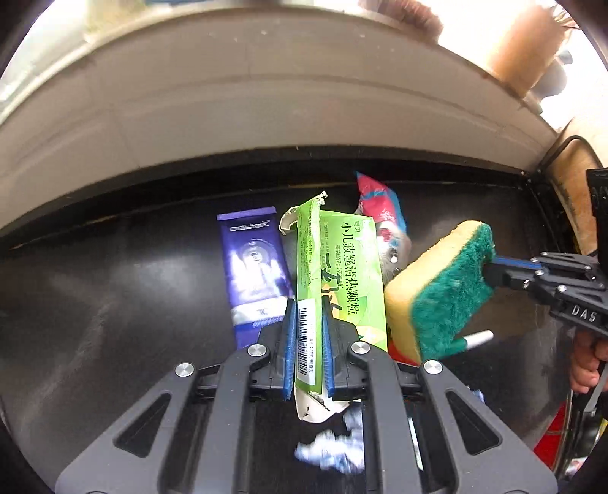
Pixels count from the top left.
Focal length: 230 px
Operator: camera to the spot at (203, 65) distance pls
(A) 11.2 centimetres (B) 5.4 centimetres (C) 7.7 centimetres (D) 3.7 centimetres
Robot: (A)
Operator: i need the depth for the spot at (144, 351)
(A) 7.7 centimetres (B) 14.8 centimetres (C) 4.0 centimetres (D) 28.3 centimetres
Robot: (B)
Operator: Where along the depth axis is the spot at (423, 95), counting from the camera?
(A) 9.6 centimetres (B) 16.5 centimetres (C) 5.5 centimetres
Robot: (B)
Operator: Could you estimate how far the spot at (449, 316) is from the camera?
(A) 17.5 centimetres (B) 12.1 centimetres
Robot: (B)
Operator: Judging by depth only, is the spot at (221, 340) nearer to the viewer than the spot at (132, 217)?
(A) Yes (B) No
Robot: (A)
Operator: How far off is the spot at (391, 249) from whoever took this picture?
(A) 17.1 centimetres (B) 9.1 centimetres (C) 2.5 centimetres (D) 4.8 centimetres
Robot: (A)
